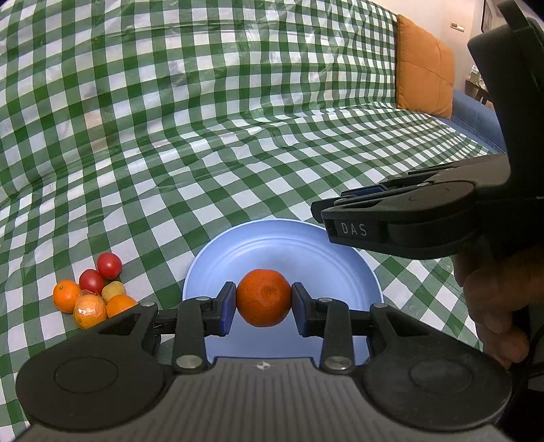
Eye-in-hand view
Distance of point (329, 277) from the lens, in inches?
11.1 inches.
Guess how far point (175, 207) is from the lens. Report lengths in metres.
0.344 metres.
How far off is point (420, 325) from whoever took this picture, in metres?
0.074 metres.
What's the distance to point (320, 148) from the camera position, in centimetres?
50.6 centimetres.
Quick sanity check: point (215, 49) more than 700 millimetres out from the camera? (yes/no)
No.
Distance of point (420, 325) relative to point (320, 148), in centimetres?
48.0 centimetres.
